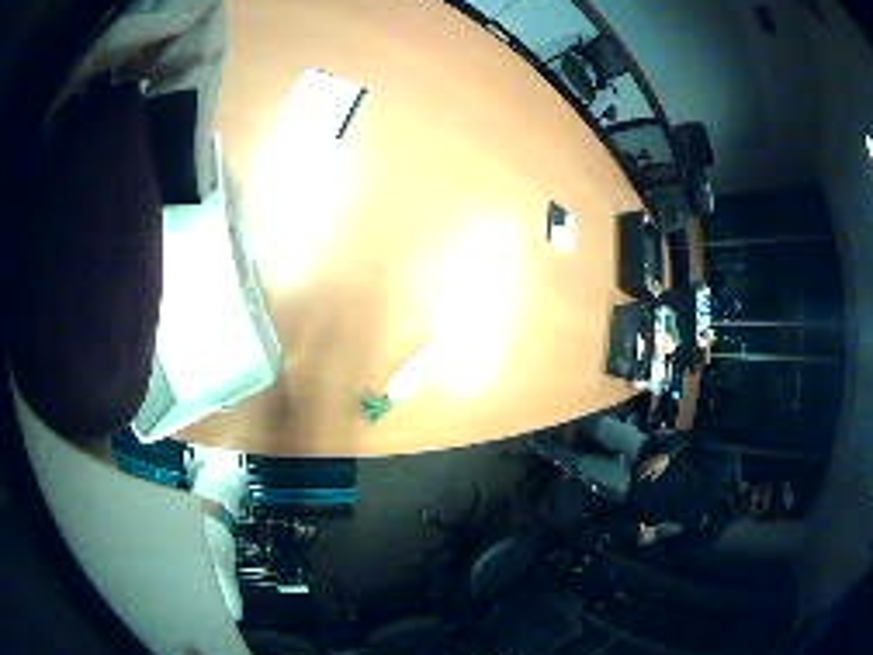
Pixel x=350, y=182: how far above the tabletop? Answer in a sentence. It's 0.0 centimeters up.
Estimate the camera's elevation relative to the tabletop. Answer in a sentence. It's 51.8 centimeters up.
